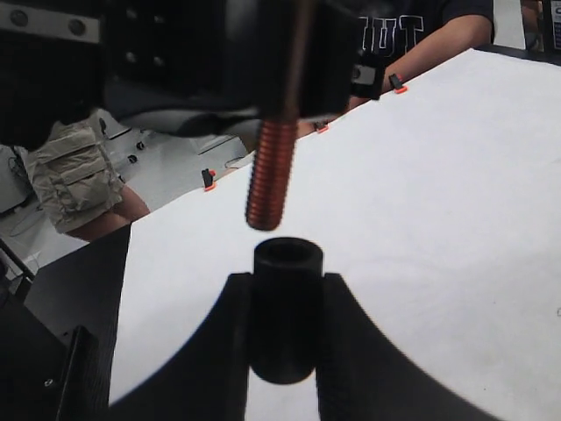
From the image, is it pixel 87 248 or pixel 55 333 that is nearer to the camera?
pixel 55 333

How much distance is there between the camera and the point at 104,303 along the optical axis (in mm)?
516

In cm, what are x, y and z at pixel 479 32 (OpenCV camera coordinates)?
(33.0, -26.5, 72.3)

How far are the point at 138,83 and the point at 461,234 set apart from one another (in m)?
0.326

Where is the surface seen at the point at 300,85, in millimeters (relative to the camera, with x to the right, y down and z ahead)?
(4, -25, 100)

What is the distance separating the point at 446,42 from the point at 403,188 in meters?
0.391

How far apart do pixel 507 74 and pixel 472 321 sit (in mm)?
399

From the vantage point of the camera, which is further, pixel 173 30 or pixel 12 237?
pixel 12 237

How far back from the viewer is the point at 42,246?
108.61 inches

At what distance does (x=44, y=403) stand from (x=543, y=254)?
44.9 cm

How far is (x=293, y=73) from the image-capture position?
0.099 meters

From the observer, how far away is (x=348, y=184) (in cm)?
50.9

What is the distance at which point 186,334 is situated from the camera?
41.0cm

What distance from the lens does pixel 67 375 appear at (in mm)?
419

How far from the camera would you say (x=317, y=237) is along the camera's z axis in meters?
0.450

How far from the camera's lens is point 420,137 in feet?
1.740

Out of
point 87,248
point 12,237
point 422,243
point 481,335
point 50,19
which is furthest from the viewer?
point 12,237

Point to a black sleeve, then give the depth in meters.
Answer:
(288, 303), 0.102 meters
